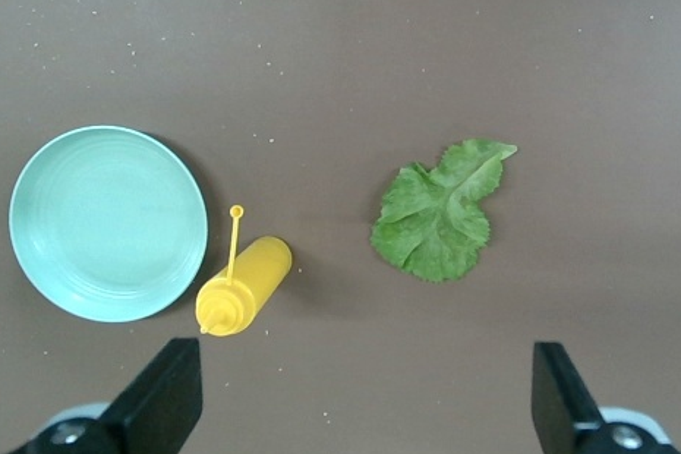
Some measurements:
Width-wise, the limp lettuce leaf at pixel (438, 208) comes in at 4.0 inches.
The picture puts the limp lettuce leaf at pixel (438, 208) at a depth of 22.5 inches.
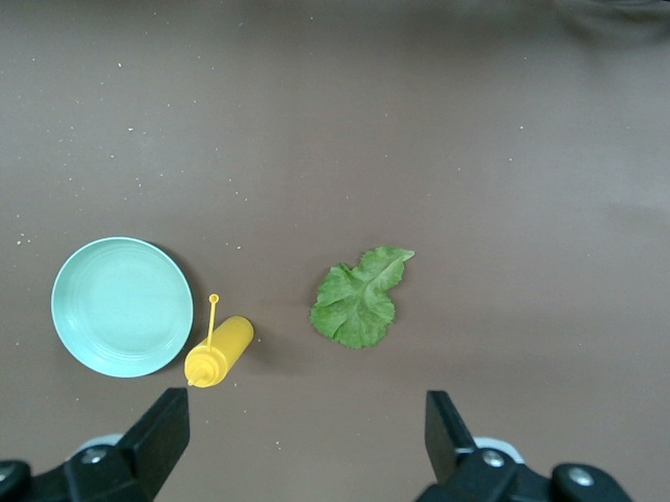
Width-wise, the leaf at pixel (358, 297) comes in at 4.1 inches.
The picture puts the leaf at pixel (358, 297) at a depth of 22.5 inches.
